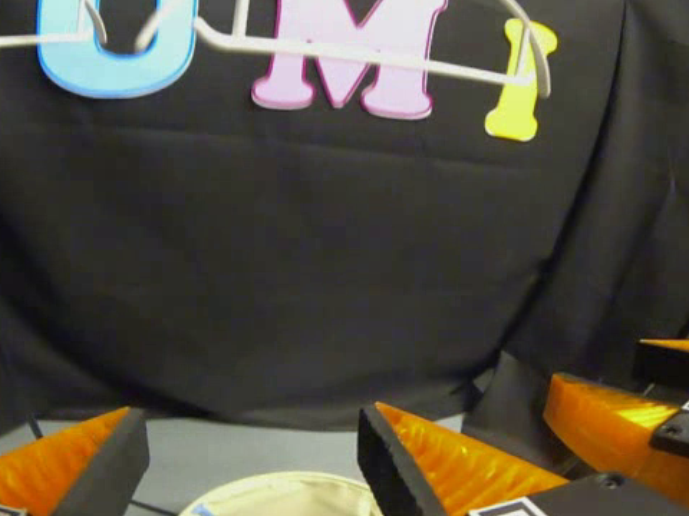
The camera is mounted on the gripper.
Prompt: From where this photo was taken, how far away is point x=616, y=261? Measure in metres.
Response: Point x=616, y=261 sits about 1.067 metres away.

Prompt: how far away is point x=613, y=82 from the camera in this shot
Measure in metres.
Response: 0.959 metres or so.

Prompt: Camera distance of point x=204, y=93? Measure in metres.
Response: I'd estimate 0.711 metres.

